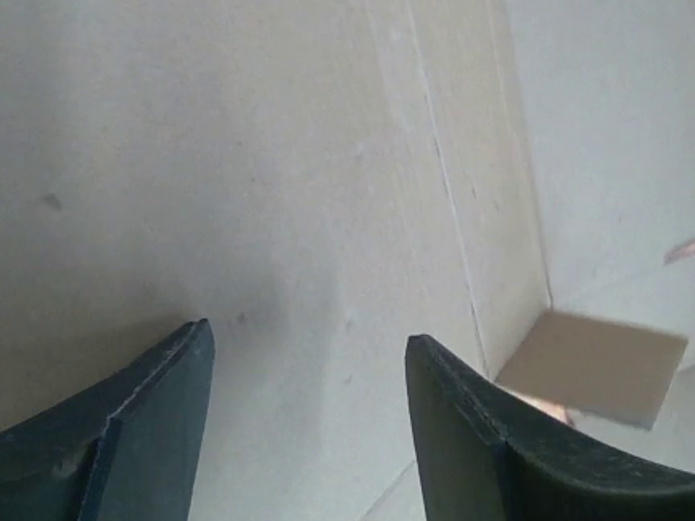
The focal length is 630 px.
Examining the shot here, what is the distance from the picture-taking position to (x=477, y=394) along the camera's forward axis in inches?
4.05

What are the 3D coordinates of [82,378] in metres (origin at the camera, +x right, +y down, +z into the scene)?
(-0.053, 0.024, 0.121)

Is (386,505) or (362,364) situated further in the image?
(386,505)

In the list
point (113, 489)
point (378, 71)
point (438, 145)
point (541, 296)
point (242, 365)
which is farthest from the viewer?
point (541, 296)

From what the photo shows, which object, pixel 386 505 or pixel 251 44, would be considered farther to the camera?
pixel 386 505

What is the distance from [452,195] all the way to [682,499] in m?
0.174

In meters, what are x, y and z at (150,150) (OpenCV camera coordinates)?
(-0.040, -0.022, 0.125)

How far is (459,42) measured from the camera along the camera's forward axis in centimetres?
20.9

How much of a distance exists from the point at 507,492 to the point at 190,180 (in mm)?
92

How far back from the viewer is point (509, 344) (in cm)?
25.6

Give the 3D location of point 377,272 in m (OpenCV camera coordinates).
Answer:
(0.008, 0.004, 0.185)

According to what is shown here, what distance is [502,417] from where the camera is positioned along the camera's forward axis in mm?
93

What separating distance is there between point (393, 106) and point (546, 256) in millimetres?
116

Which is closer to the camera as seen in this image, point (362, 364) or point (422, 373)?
point (422, 373)

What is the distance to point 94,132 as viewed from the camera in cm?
11.6

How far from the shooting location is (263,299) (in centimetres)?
15.4

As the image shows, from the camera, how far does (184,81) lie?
130mm

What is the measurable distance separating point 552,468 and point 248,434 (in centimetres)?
9.9

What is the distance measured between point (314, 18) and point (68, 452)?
0.398 ft

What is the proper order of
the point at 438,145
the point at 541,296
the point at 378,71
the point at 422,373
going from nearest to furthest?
the point at 422,373, the point at 378,71, the point at 438,145, the point at 541,296

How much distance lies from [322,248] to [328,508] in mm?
77

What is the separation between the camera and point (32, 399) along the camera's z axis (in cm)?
11.5

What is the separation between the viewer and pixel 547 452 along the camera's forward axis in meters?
0.080
